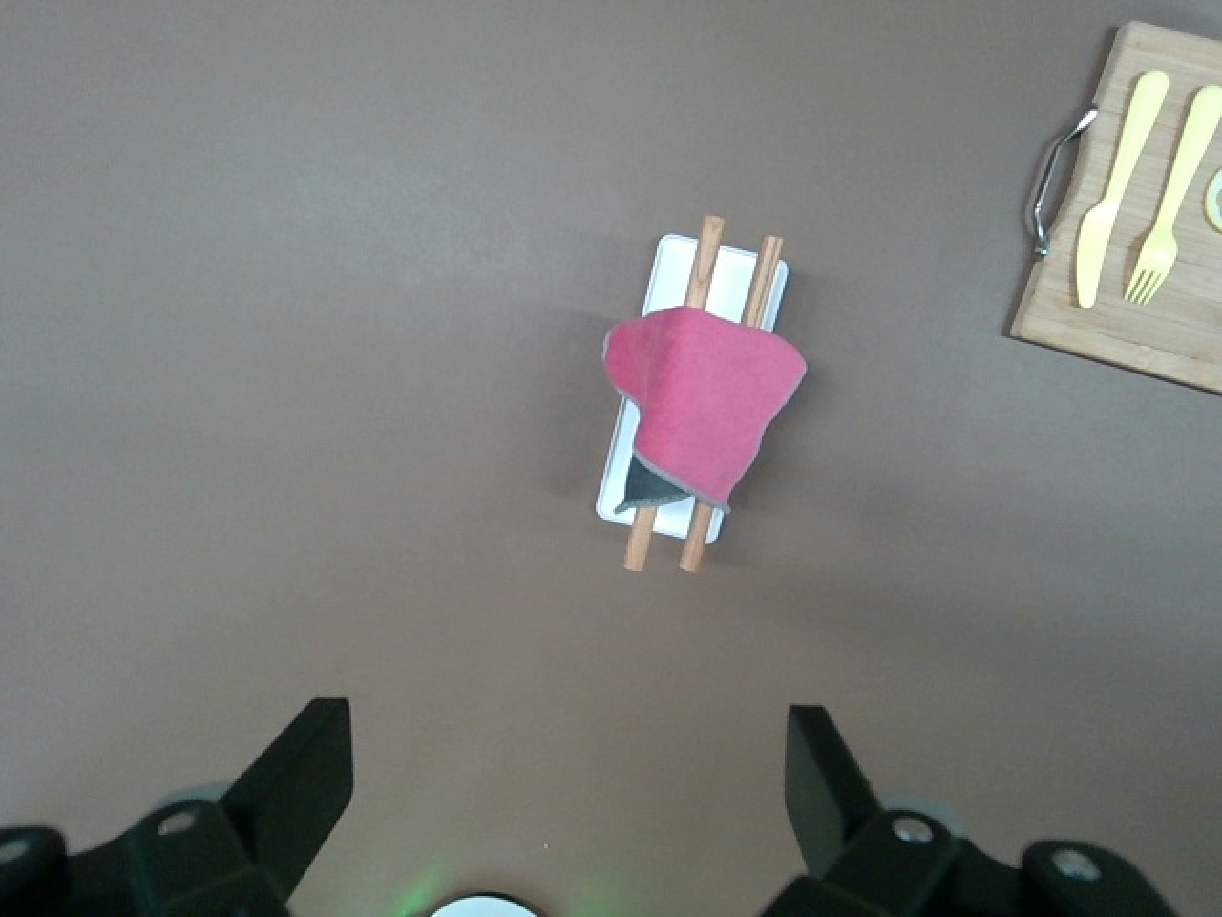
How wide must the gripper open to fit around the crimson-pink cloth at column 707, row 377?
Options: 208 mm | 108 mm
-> 108 mm
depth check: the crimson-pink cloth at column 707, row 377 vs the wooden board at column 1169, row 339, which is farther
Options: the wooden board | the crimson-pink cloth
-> the wooden board
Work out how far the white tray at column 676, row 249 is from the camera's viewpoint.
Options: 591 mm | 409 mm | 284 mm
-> 591 mm
